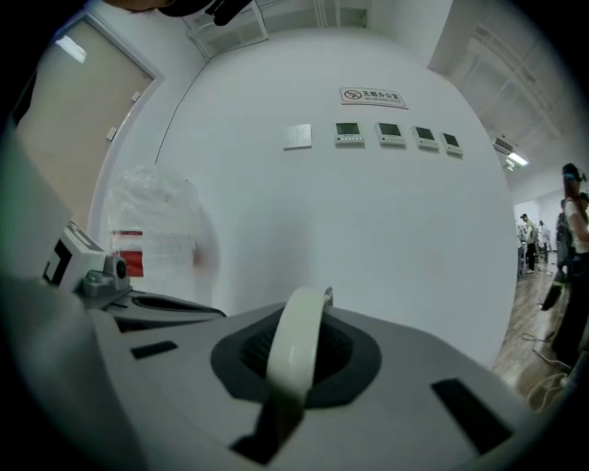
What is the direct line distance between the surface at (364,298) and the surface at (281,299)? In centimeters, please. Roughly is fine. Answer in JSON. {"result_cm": 21}
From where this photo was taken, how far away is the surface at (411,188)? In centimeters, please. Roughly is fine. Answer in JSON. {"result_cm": 30}
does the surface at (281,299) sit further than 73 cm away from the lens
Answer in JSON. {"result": false}
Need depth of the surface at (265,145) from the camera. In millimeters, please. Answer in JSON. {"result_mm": 391}
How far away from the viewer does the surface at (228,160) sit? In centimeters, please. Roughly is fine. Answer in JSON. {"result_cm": 41}
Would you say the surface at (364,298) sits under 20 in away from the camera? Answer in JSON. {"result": true}
